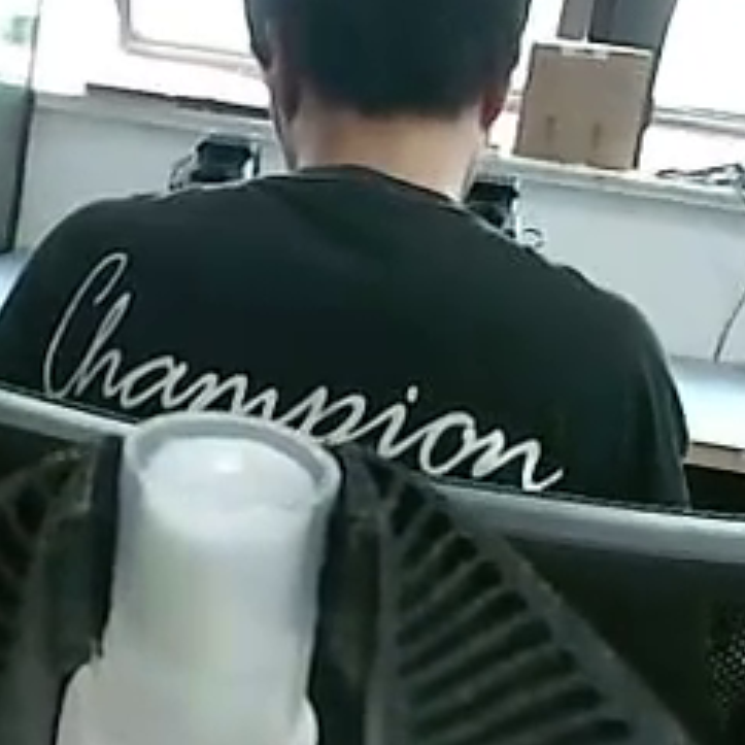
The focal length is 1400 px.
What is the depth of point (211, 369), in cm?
79.2
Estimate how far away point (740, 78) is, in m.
2.132
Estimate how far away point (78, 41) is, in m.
2.285
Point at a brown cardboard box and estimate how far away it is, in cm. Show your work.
Pixel: (585, 106)
Edges: (576, 161), (591, 44)
Size in pixels = √((591 - 576)² + (161 - 44)²) = 118 px
Real size ≈ 17.6 cm
Depth = focal length × real size / size in pixels = 1400 × 17.6 / 118 = 208.8 cm
